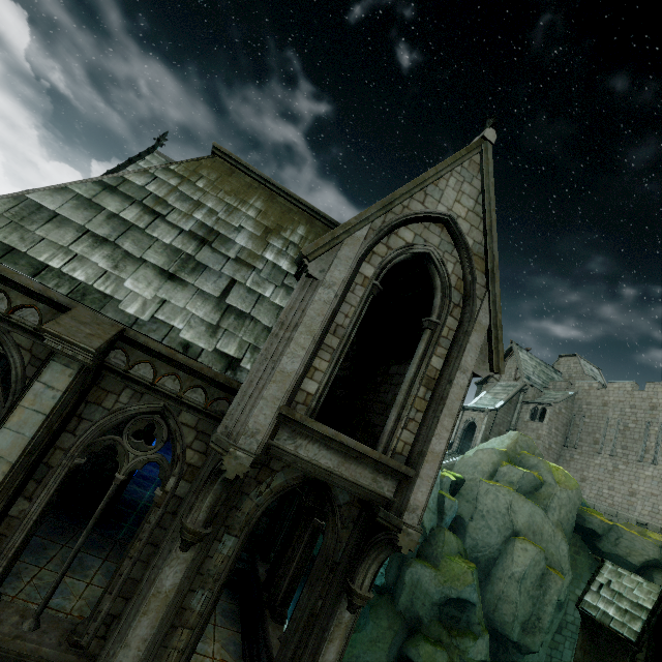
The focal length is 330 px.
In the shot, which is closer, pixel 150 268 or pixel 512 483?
pixel 150 268

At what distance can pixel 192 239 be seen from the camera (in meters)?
8.32

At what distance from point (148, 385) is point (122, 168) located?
8.85 meters

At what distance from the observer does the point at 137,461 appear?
6730 mm

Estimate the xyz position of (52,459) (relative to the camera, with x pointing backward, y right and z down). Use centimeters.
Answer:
(-620, -522, 241)

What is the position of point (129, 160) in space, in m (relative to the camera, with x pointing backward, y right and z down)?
(-11.56, -7.03, -5.94)

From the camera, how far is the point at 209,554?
22.2 feet

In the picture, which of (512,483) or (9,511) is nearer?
(9,511)

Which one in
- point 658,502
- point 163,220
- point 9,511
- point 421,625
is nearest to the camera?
point 9,511

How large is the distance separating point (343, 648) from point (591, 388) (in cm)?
3846

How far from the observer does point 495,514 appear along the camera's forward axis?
22.8 meters

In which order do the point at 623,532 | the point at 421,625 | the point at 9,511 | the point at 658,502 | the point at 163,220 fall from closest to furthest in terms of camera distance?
the point at 9,511
the point at 163,220
the point at 421,625
the point at 623,532
the point at 658,502

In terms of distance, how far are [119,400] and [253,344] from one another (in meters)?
2.87

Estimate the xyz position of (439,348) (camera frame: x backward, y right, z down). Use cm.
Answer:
(-774, 253, 40)

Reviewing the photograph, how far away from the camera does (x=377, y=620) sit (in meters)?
20.1

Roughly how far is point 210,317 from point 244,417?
8.49ft

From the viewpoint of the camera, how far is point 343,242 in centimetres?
712

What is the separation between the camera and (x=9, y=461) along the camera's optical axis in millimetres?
5531

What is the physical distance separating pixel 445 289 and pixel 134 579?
29.2 ft

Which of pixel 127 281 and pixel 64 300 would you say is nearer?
pixel 64 300

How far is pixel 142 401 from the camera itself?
266 inches

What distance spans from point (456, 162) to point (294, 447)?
25.5 feet

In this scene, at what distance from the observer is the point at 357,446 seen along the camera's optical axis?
665cm
